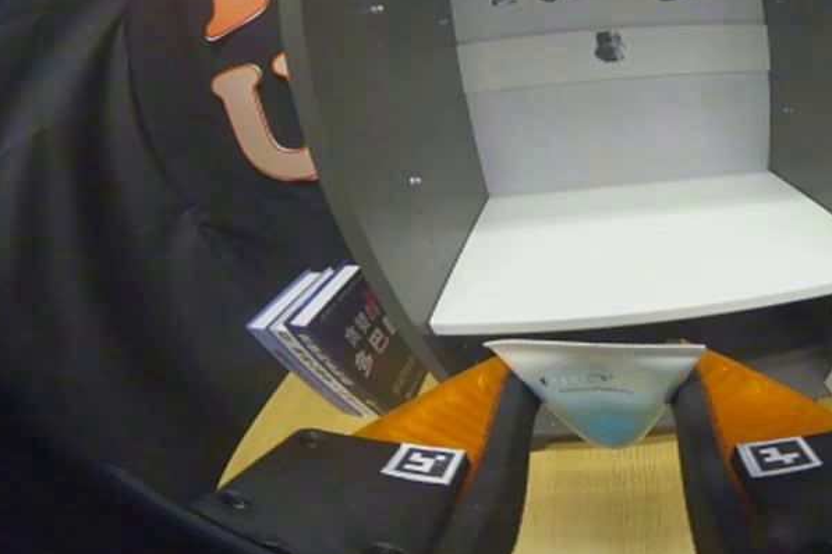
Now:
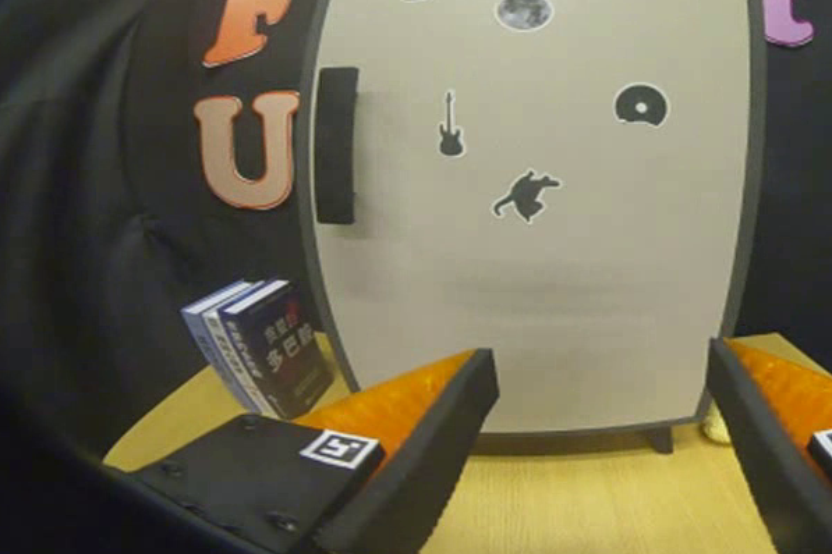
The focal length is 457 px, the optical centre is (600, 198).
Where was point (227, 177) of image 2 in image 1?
[268, 150]
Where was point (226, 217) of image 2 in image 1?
[280, 194]
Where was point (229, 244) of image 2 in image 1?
[292, 222]
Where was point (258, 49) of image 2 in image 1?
[262, 9]
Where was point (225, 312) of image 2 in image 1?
[292, 324]
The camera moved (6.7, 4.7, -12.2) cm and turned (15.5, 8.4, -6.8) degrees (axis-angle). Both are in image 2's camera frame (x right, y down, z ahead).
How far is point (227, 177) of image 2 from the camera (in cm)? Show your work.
In image 1: (268, 150)
Lens distortion: too large to triangulate
Estimated depth: about 72.6 cm
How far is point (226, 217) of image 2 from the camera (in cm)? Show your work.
In image 1: (280, 194)
Lens distortion: too large to triangulate
Estimated depth: about 73.7 cm
